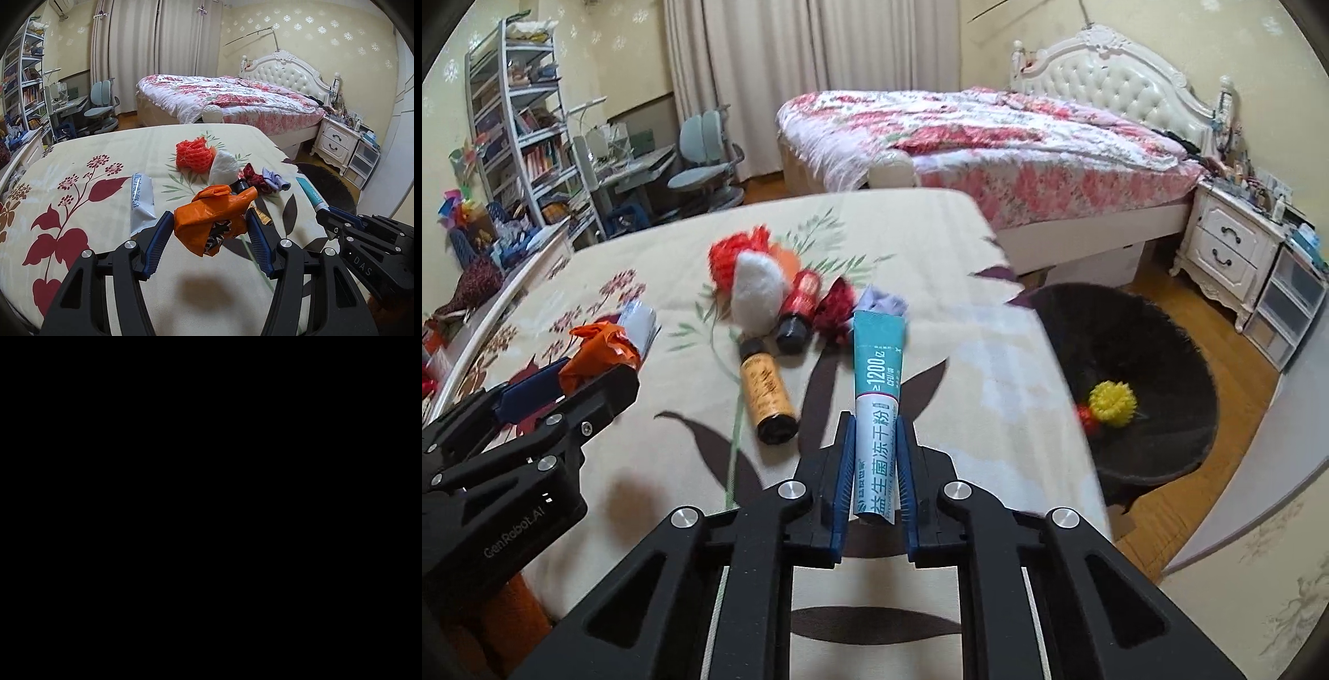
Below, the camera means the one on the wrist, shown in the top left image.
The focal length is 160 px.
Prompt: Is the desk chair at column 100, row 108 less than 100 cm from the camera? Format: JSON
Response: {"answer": false}

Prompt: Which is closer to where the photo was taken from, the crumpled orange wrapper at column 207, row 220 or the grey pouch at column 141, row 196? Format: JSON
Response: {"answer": "crumpled orange wrapper"}

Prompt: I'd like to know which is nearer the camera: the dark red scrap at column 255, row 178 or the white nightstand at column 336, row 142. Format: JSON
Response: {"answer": "dark red scrap"}

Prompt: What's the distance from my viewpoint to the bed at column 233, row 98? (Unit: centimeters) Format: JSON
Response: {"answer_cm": 80.3}

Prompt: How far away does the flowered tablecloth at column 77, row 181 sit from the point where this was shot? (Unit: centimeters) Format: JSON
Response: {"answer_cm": 23.0}

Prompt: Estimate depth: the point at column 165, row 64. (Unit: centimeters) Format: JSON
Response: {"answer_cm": 229.7}

